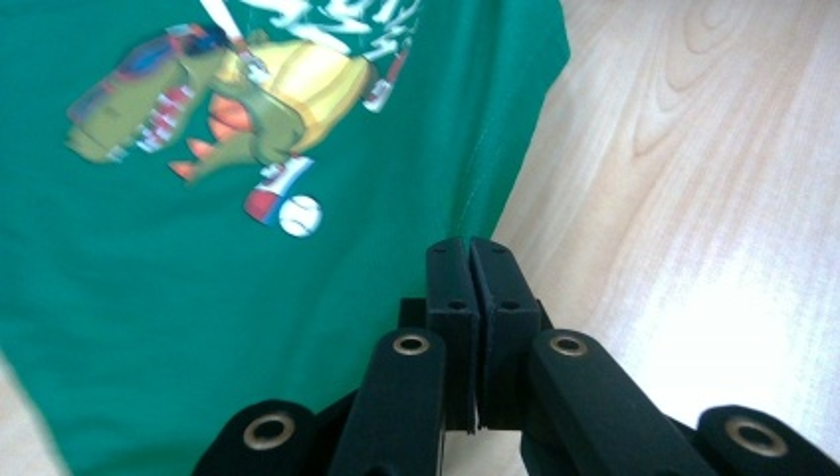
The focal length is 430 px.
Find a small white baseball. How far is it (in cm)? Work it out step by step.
Location: (298, 213)
Edge pixels: (291, 232), (309, 196)
Span in the image = sqrt((309 - 291)**2 + (232 - 196)**2) = 40 px
Actual span ~ 1.8 cm
Distance = focal length * actual span / span in the image = 430 * 1.8 / 40 = 19.4 cm
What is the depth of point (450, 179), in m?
0.177
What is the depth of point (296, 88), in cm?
22.5
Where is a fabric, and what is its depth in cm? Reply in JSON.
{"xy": [240, 173], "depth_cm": 20.2}
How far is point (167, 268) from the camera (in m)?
0.182
